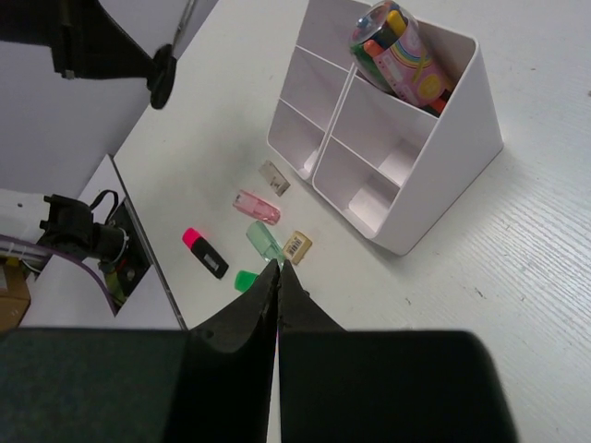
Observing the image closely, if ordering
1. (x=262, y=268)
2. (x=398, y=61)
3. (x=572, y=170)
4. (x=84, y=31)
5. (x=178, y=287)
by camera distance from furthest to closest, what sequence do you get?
1. (x=178, y=287)
2. (x=262, y=268)
3. (x=84, y=31)
4. (x=572, y=170)
5. (x=398, y=61)

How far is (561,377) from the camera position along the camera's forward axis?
25.6 centimetres

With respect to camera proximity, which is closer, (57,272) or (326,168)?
(326,168)

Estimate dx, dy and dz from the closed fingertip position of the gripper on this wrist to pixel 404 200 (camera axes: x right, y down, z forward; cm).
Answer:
(9.2, -3.7, 13.5)

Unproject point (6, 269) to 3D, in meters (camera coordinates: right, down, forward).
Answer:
(-0.751, 0.111, 0.926)

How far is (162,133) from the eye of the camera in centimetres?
72.3

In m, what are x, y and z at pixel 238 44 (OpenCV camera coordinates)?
(-0.103, -0.329, 0.647)

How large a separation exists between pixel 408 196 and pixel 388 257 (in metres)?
0.096

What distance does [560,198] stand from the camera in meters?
0.287

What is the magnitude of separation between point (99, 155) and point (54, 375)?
3.109 feet

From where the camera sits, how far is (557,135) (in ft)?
0.992

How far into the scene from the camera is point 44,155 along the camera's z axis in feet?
2.583

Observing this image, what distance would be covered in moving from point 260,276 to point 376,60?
20.0 cm

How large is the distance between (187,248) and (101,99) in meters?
0.460

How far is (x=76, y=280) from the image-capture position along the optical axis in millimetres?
759

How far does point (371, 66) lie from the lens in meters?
0.260

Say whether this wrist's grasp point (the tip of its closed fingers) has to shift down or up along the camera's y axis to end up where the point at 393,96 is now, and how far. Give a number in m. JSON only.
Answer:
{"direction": "up", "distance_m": 0.119}

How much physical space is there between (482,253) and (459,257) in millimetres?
19

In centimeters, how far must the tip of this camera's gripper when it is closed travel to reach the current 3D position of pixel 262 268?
31.0

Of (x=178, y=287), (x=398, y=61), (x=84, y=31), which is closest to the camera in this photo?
(x=398, y=61)

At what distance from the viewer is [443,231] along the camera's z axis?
0.336 m

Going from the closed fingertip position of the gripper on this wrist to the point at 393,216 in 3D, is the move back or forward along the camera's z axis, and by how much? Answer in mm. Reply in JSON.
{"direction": "forward", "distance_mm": 141}

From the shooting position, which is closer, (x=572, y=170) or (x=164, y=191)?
(x=572, y=170)

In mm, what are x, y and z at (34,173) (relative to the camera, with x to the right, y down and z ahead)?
(-582, -120, 796)

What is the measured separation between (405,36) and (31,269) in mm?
1020

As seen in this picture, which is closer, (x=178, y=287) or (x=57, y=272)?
(x=178, y=287)

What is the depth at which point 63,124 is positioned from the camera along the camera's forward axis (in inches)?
30.28
